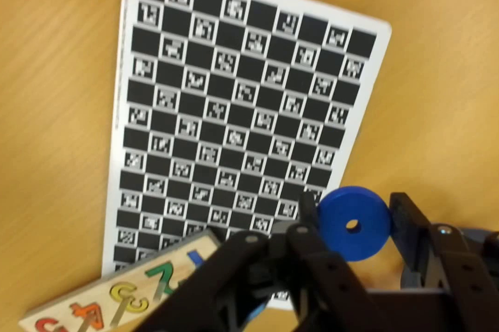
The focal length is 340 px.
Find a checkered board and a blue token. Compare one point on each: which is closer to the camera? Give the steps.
Checkered board: pixel (244, 114), depth: about 28.4 cm
Blue token: pixel (352, 234), depth: about 16.6 cm
Compare the depths: 16.6 < 28.4
Closer to the camera: blue token
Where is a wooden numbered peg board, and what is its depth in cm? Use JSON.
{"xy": [133, 295], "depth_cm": 32.7}
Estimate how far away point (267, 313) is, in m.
0.391
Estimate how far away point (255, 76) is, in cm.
27.2
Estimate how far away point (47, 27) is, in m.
0.248
